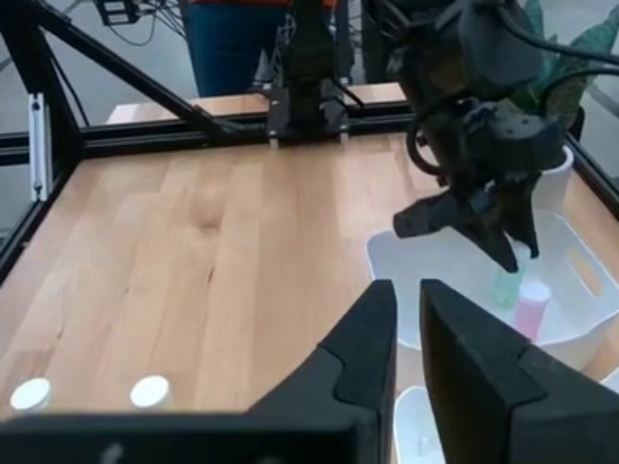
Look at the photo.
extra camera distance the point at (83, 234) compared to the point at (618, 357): 8.8 inches
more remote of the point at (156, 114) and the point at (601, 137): the point at (601, 137)
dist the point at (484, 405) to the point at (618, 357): 17.6 inches
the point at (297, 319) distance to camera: 19.8 inches
